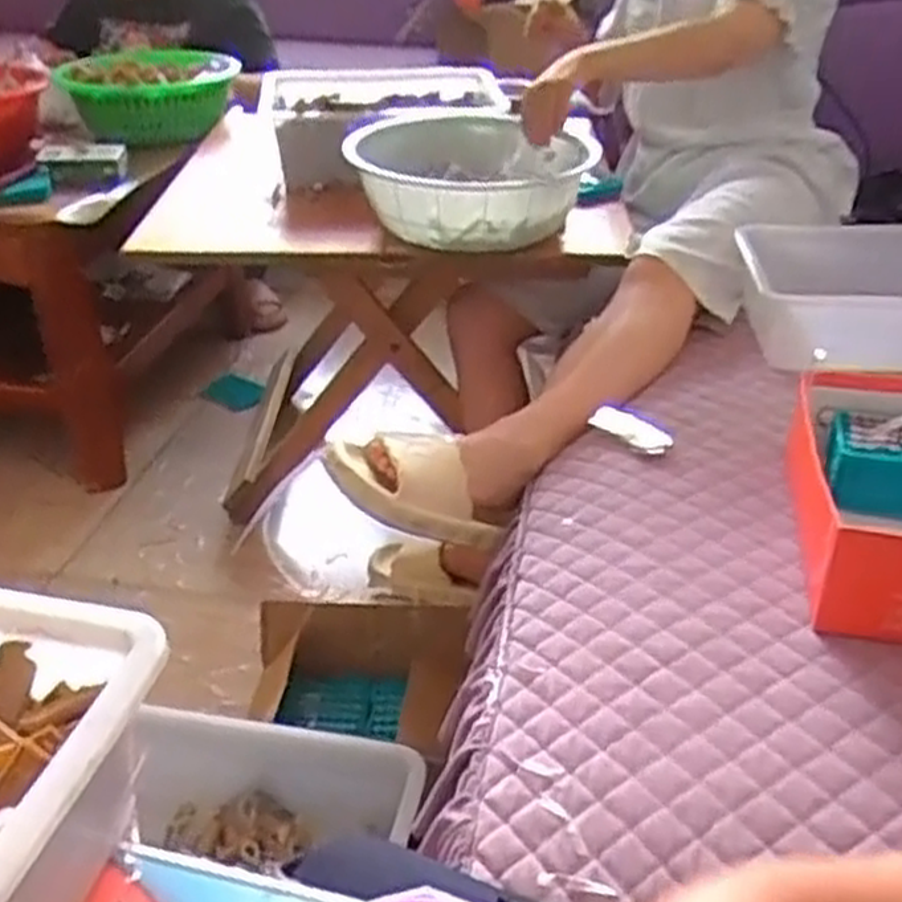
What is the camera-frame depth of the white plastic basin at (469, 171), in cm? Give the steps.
Edges: (340, 150), (600, 150)
Real size parallel to the image plane: about 34.9 cm
Size in pixels = 600 - 340 = 260 px
Focal length: about 990 px
Distance from the camera = focal length * real size / size in pixels = 990 * 34.9 / 260 = 132.9 cm
